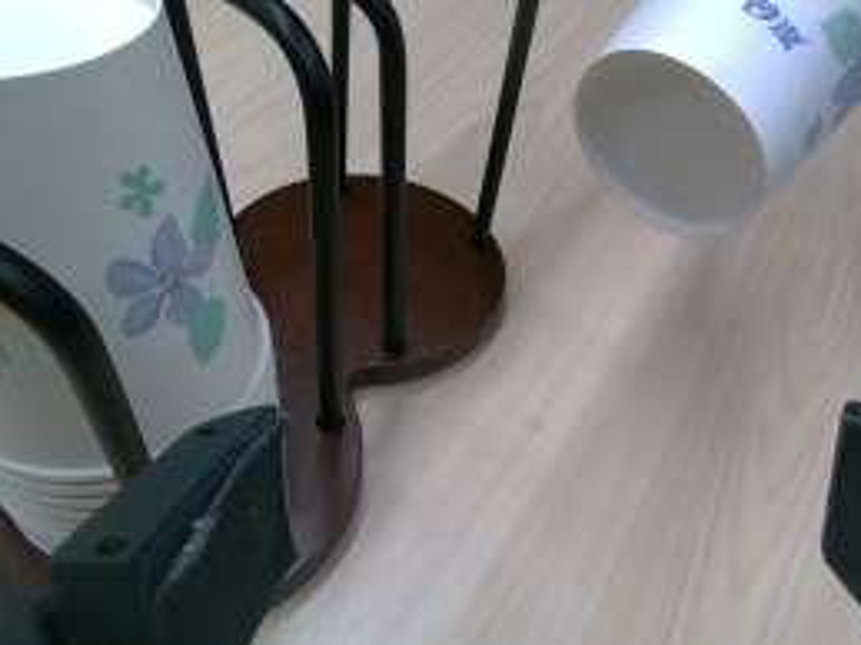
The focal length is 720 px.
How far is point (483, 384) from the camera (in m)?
0.253
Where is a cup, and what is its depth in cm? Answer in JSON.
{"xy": [726, 81], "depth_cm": 15.3}
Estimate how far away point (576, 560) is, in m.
0.215
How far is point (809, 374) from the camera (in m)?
0.279
